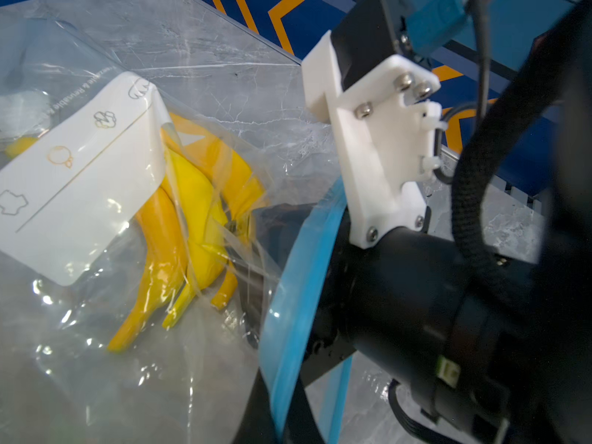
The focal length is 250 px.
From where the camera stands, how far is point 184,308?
17.8cm

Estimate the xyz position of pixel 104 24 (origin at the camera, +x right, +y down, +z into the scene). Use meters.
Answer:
(-0.265, -0.255, 0.321)

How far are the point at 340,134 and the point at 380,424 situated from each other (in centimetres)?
18.3

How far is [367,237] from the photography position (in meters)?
0.10

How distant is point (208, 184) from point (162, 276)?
0.238ft

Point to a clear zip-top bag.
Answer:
[47,346]

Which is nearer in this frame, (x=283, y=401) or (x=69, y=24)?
(x=283, y=401)

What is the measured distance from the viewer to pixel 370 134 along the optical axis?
0.349ft

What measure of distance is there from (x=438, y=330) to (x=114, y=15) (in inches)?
19.86

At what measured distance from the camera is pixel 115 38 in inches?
12.28

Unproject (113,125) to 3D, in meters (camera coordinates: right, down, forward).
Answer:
(-0.135, -0.067, 0.173)

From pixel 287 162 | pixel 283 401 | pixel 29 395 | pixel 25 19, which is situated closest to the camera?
pixel 283 401

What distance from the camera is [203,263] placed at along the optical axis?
0.18 metres

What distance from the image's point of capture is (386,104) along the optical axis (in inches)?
3.96

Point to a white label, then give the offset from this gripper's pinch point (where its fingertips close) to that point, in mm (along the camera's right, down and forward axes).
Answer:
(62, 181), offset (-152, -75, 61)

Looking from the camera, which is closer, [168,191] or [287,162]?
[168,191]

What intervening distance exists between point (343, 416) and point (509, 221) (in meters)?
0.28

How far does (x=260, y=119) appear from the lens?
293 millimetres

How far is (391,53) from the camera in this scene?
9.3cm
